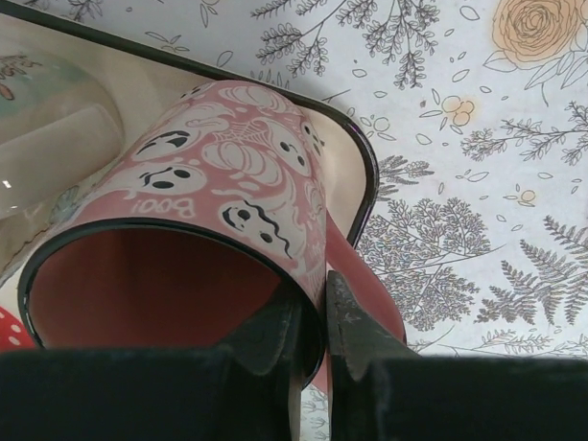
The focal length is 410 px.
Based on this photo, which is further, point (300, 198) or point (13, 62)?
point (13, 62)

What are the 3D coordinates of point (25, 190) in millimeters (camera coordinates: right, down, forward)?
(-91, -10, 145)

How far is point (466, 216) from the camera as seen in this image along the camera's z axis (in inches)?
9.38

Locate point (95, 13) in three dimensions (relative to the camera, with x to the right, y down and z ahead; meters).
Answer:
(-0.098, -0.103, 0.211)

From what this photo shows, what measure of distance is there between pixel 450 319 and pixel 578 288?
3.30 inches

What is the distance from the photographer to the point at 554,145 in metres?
0.209

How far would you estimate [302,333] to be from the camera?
0.333 ft

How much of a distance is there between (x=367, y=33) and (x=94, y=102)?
137 mm

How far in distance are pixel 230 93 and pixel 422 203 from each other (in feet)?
0.427

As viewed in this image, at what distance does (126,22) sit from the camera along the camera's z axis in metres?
0.211

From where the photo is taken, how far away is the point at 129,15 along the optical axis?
0.686 feet

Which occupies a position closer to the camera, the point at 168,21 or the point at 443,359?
the point at 443,359

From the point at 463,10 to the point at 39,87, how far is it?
0.625 feet

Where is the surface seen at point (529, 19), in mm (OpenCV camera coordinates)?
(109, -93, 183)

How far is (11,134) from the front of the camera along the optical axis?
152 mm

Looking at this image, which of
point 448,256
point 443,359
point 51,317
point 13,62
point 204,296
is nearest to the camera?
point 443,359

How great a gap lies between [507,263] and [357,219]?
104mm

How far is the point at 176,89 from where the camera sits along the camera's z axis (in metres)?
0.220

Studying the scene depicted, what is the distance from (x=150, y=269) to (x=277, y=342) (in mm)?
91

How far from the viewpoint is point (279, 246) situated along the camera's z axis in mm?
106

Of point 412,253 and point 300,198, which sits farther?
point 412,253

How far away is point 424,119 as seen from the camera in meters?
0.213

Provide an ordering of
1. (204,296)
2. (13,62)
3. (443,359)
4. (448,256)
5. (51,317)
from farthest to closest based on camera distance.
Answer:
(448,256) → (13,62) → (204,296) → (51,317) → (443,359)
